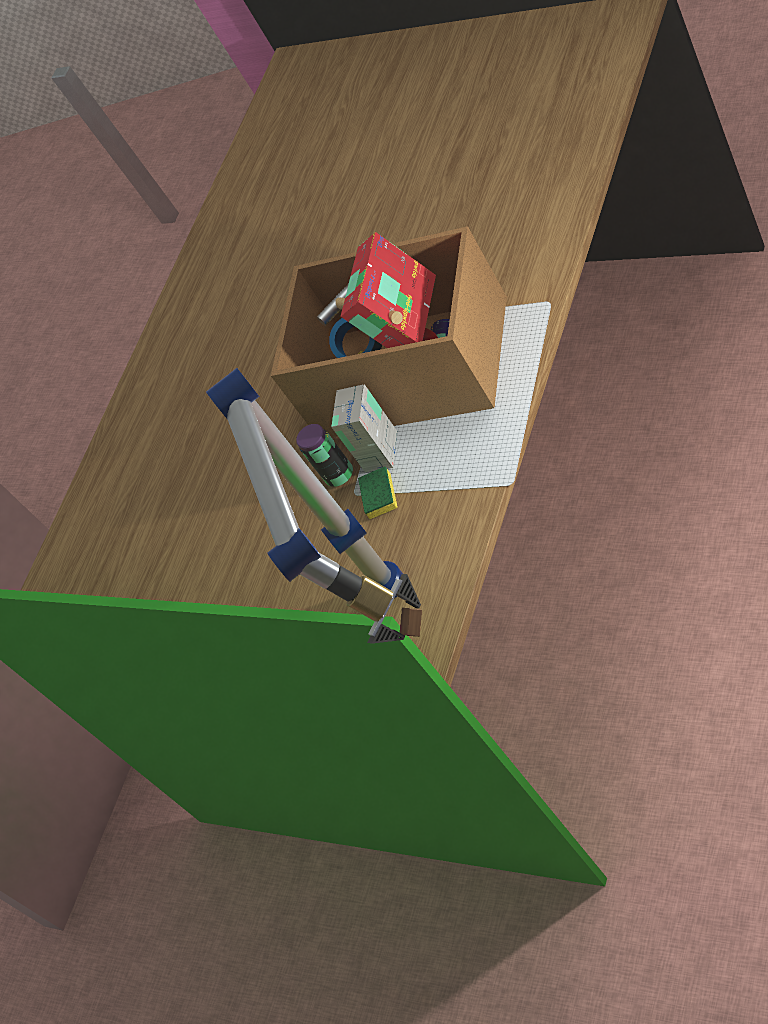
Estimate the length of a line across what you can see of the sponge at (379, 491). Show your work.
Real span ≈ 6.9 cm
Opposite edges: (361, 496), (393, 489)
Span in pixels = √((393 - 361)² + (496 - 489)²) = 33 px
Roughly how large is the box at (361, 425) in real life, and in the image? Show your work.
Real span ≈ 19.2 cm
Opposite edges: (337, 390), (391, 467)
Span in pixels = √((391 - 337)² + (467 - 390)²) = 94 px
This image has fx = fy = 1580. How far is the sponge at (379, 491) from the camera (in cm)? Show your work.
Distance = focal length · real span / span in pixels = 1580 · 6.9 / 33 = 330.4 cm
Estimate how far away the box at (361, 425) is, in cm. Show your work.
Distance = focal length · real span / span in pixels = 1580 · 19.2 / 94 = 322.7 cm
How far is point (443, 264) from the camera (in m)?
3.274
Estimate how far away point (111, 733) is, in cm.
366.6
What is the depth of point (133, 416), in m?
3.655
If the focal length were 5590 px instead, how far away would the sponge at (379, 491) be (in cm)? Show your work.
Distance = focal length · real span / span in pixels = 5590 · 6.9 / 33 = 1168.8 cm
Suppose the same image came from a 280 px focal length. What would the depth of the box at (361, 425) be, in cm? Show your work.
Distance = focal length · real span / span in pixels = 280 · 19.2 / 94 = 57.2 cm
